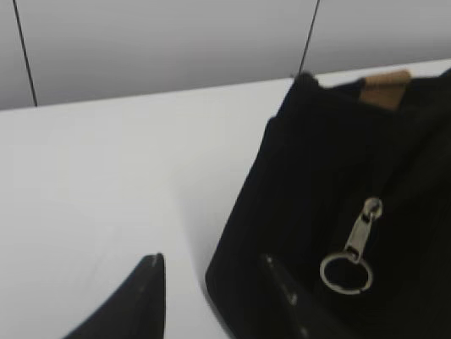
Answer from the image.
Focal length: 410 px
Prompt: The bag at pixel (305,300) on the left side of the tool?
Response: no

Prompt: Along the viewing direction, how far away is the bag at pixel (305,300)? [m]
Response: 0.094

